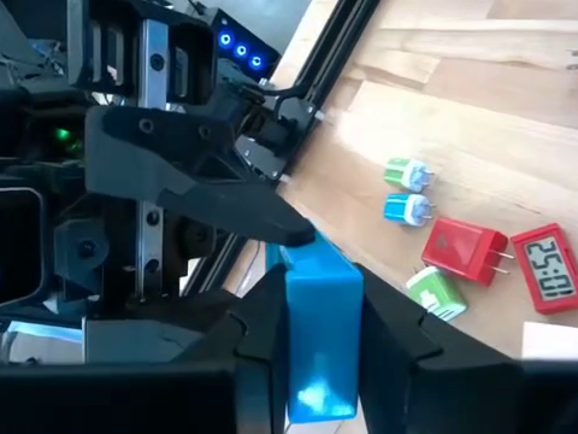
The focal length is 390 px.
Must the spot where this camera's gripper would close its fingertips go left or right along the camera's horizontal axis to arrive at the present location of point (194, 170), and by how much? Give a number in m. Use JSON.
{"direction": "left", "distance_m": 0.045}

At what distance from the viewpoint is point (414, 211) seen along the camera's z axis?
38.8 centimetres

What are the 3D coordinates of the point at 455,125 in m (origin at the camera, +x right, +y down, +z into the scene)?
(0.174, -0.095, 0.409)

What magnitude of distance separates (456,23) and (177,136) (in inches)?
16.91

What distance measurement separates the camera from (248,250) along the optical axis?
2.046 ft

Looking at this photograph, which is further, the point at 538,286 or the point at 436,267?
the point at 436,267

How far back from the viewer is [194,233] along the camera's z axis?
0.601 feet

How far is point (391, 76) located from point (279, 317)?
1.616 ft

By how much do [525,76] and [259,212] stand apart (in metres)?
0.372

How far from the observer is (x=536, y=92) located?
1.169 ft

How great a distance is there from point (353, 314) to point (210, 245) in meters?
0.121

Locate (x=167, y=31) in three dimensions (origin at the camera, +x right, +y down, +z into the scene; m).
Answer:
(-0.047, -0.072, 0.151)

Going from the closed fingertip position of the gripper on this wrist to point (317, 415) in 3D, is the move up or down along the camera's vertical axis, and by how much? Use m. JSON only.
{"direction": "down", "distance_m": 0.026}

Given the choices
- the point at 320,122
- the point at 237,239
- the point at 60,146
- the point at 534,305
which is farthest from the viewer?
the point at 237,239

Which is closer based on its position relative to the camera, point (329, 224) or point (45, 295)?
point (45, 295)

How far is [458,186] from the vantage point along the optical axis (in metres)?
0.387

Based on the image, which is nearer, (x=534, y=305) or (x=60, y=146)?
(x=60, y=146)

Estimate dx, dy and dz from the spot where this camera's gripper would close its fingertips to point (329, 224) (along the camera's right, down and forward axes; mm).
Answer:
(43, -8, 397)

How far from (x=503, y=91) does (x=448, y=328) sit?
38.8 cm

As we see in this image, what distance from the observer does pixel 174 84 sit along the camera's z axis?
6.53 inches

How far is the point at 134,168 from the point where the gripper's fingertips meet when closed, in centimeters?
7.1

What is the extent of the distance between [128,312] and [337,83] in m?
0.515

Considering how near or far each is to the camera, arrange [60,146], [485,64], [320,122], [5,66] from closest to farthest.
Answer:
[60,146] → [5,66] → [485,64] → [320,122]

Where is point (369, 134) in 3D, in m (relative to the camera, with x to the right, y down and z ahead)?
(0.102, -0.106, 0.501)

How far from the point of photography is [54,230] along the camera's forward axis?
0.490 feet

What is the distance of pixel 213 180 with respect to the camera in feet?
0.407

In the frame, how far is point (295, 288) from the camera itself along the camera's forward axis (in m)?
0.081
